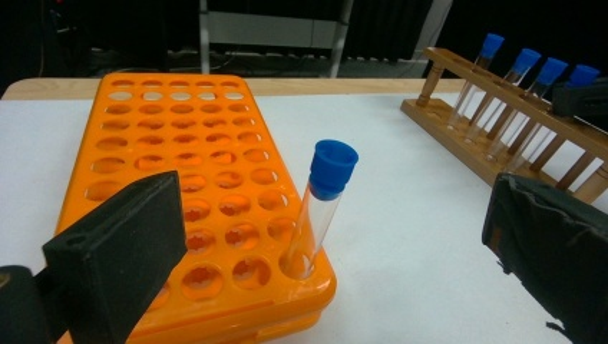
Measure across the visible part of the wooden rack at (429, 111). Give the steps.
True size: about 8.7 cm
Edge pixels: (483, 179), (526, 98)
Apparent size = sqrt((526 - 483)^2 + (179 - 98)^2) = 92 px
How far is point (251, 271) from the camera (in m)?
0.152
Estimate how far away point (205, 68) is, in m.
1.610
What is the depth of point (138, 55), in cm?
156.0
